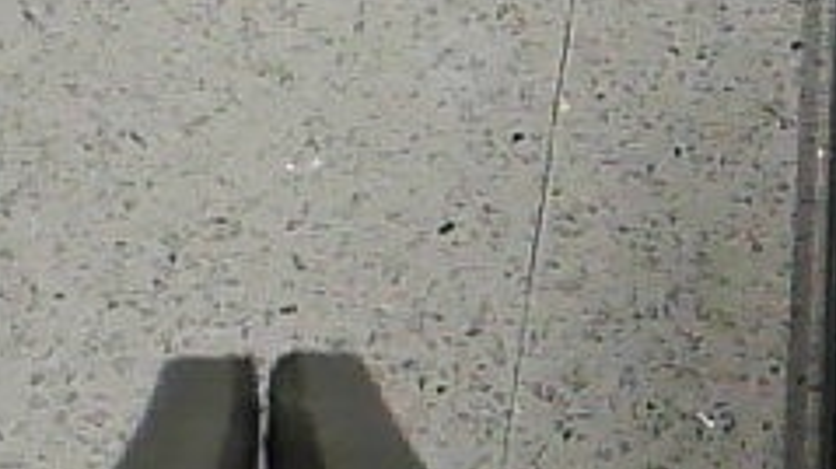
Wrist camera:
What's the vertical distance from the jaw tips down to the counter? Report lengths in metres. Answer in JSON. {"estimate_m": 0.201}
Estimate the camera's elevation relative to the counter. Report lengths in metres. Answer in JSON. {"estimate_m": 0.315}
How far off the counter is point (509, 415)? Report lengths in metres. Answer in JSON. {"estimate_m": 0.000}
